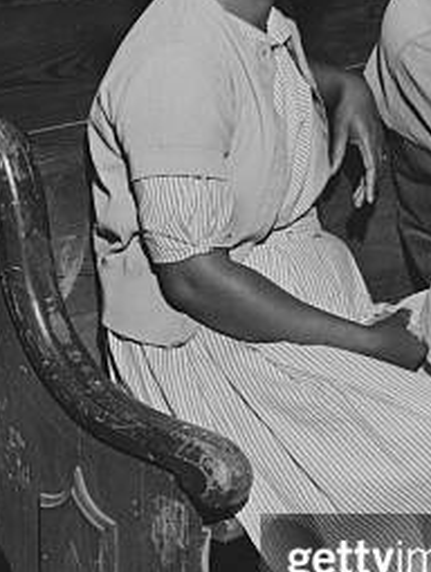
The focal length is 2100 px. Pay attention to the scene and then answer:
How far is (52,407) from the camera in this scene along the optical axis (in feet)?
9.79

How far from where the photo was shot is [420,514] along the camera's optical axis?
2.81m

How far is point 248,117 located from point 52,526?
2.13 feet

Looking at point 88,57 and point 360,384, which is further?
point 88,57

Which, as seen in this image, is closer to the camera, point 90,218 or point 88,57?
point 90,218

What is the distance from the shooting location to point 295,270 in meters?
3.08

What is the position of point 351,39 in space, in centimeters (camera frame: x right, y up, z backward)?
(27, 50, -425)

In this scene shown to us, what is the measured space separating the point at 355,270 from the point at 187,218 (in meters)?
0.42

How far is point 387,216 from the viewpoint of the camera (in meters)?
3.61

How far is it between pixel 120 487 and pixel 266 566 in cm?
23

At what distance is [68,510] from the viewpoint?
2990 millimetres

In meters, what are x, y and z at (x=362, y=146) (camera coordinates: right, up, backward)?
(0.23, 0.22, -3.28)

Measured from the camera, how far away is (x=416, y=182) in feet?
11.3

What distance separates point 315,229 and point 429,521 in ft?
1.79

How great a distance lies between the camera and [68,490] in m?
2.99

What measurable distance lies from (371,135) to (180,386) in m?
0.56

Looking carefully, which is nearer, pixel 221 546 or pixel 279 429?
pixel 279 429

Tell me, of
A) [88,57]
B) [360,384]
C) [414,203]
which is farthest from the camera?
[88,57]

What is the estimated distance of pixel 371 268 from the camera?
3.64 m

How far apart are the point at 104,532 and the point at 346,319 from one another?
0.45 meters

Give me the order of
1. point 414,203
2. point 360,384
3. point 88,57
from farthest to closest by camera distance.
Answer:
point 88,57 > point 414,203 > point 360,384

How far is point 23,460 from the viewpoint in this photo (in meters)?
3.06

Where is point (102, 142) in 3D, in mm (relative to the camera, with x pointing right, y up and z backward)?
(-162, 205, -3020)
